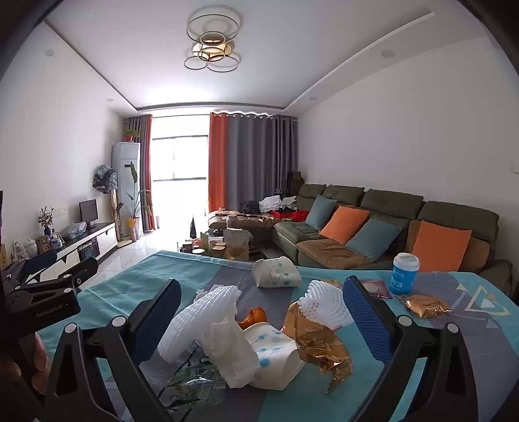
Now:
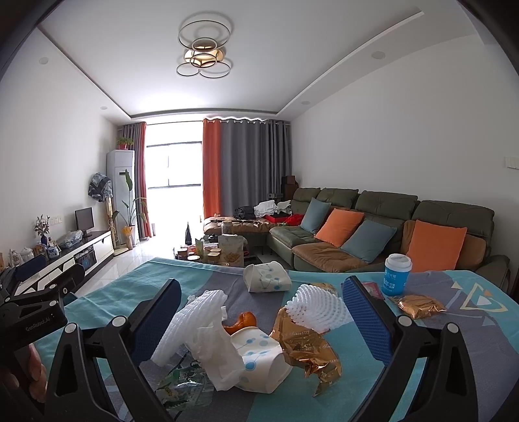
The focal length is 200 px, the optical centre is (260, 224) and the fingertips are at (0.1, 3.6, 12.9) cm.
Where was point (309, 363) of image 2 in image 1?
[325, 360]
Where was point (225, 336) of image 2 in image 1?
[238, 332]
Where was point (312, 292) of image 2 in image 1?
[324, 288]
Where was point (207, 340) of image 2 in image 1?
[220, 336]
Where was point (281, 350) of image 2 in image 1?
[296, 347]
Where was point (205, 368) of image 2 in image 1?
[216, 365]
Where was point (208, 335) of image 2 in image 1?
[222, 331]
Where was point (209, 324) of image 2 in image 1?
[222, 319]
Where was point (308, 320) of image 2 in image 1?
[320, 317]
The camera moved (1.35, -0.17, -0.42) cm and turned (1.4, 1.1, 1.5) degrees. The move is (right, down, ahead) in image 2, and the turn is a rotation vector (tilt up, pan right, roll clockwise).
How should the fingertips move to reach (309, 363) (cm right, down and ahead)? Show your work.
In image 1: (325, 360)
Lens distortion: too large to triangulate
Estimated depth ~ 13.7 cm
Right of the camera ~ 4.1 cm
Down from the camera ~ 11.9 cm
Offset = (right, down, depth) - fingertips = (4.1, 11.9, 13.7) - (0.1, 3.6, 12.9) = (4.0, 8.3, 0.8) cm
Between the fingers? no
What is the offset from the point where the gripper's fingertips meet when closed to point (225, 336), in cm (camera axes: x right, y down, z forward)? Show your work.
In image 1: (238, 332)
Lens distortion: too large to triangulate
Estimated depth ~ 16.4 cm
Right of the camera ~ -3.3 cm
Down from the camera ~ 10.5 cm
Offset = (right, down, depth) - fingertips = (-3.3, 10.5, 16.4) - (0.1, 3.6, 12.9) = (-3.4, 6.9, 3.5) cm
Between the fingers? no
